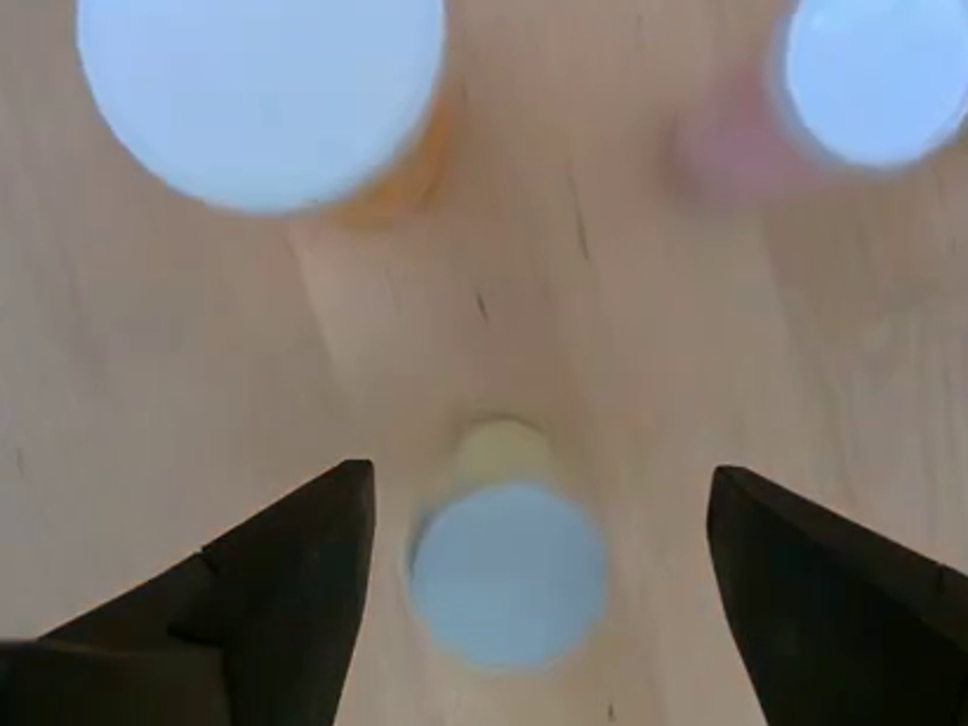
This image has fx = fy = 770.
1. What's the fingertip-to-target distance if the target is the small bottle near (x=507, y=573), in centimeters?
1.7 centimeters
